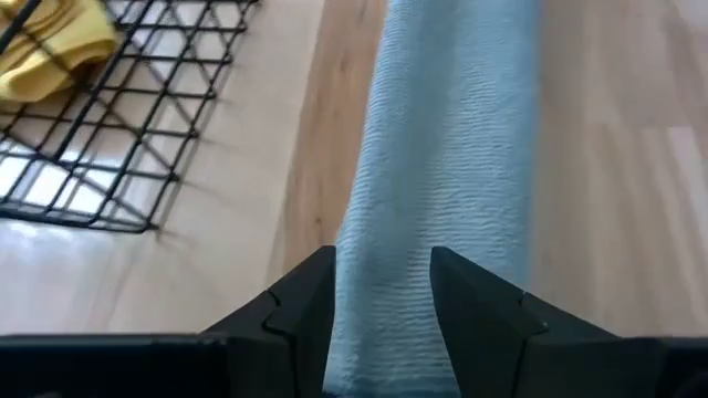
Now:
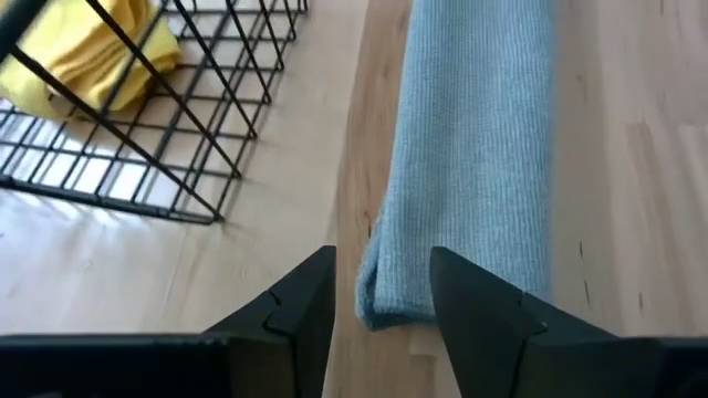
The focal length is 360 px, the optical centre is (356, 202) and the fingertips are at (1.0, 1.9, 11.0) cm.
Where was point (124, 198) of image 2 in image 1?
[42, 201]
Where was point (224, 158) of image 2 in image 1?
[158, 157]
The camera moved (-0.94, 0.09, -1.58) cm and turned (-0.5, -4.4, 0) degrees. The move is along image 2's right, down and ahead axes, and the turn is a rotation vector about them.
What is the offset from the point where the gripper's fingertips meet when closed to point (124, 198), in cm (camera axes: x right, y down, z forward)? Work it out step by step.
In image 1: (42, 201)
Lens distortion: small
With the camera's turn undone = (42, 201) rotated by (0.5, 4.4, 0) degrees = (88, 198)
Parallax in x = 88 - 124 = -36 px
Pixels from centre = 88 - 356 = -268 px
Depth = (focal length * move right - pixels from centre * move ahead) / parallax = (360 * (-0.94) - (-268) * (-1.58)) / (-36) = (-338.4 - 423.44) / (-36) = -761.84 / (-36) = 21.2 cm
Right of the camera ≈ -13.9 cm
Down from the camera ≈ -0.2 cm
From the fingertips = (right, down, depth) - fingertips = (-13.9, -0.2, 21.2) - (1.0, 1.9, 11.0) = (-14.9, -2.1, 10.2) cm
Between the fingers? no
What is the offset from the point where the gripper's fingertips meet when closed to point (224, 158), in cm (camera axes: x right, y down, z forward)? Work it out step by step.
In image 1: (158, 157)
Lens distortion: small
With the camera's turn undone = (158, 157) rotated by (0.5, 4.4, 0) degrees = (192, 156)
Parallax in x = 192 - 224 = -32 px
Pixels from centre = 192 - 356 = -164 px
Depth = (focal length * move right - pixels from centre * move ahead) / parallax = (360 * (-0.94) - (-164) * (-1.58)) / (-32) = (-338.4 - 259.12) / (-32) = -597.52 / (-32) = 18.7 cm
Right of the camera = (x - centre x) * depth / focal length = (224 - 356) * 18.7 / 360 = -6.9 cm
Down from the camera = (y - centre y) * depth / focal length = (158 - 202) * 18.7 / 360 = -2.3 cm
From the fingertips = (right, down, depth) - fingertips = (-6.9, -2.3, 18.7) - (1.0, 1.9, 11.0) = (-7.9, -4.2, 7.7) cm
Between the fingers? no
